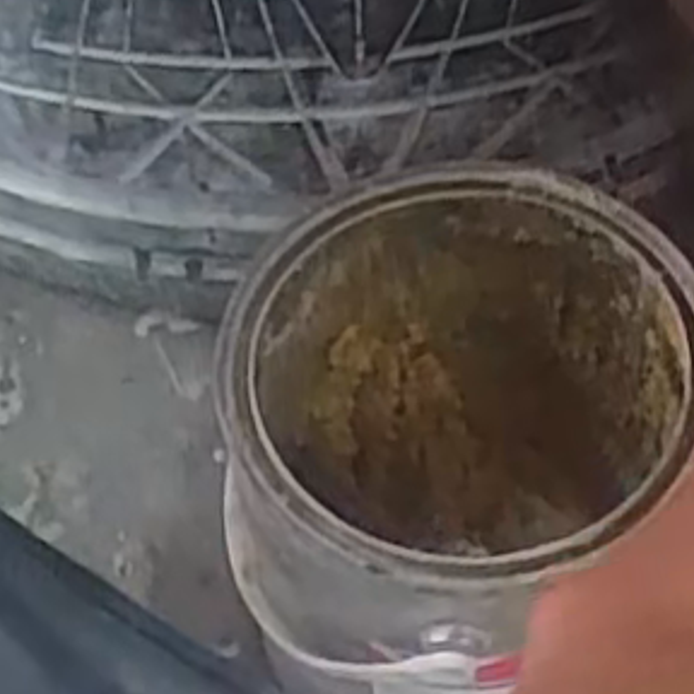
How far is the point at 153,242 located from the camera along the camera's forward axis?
2.096ft

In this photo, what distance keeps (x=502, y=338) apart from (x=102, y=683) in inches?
8.36

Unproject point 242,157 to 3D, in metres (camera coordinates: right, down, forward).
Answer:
(-0.042, -0.076, 0.581)

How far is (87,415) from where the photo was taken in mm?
690

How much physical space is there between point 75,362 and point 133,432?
0.051 m

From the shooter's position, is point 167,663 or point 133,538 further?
point 133,538

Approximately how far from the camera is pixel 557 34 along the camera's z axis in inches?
21.99

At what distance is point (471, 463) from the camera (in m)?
0.634

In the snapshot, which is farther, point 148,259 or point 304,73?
point 148,259

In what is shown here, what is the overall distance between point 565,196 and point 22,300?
1.038 ft

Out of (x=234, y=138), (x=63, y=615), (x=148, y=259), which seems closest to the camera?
(x=63, y=615)

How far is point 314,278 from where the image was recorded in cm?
53.2

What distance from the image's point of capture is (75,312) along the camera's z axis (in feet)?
2.345

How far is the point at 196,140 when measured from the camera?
57.5 cm

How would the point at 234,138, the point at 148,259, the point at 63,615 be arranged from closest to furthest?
the point at 63,615 < the point at 234,138 < the point at 148,259

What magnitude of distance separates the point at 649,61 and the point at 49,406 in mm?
316

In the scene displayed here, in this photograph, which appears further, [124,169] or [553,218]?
[124,169]

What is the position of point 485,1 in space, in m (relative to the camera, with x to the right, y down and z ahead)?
(0.050, -0.127, 0.536)

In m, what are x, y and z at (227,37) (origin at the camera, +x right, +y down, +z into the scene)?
(-0.044, -0.113, 0.529)

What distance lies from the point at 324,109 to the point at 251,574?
0.179m

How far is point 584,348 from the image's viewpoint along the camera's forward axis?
1.895 ft

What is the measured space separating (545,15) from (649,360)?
134mm

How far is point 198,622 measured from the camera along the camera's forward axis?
2.073 ft
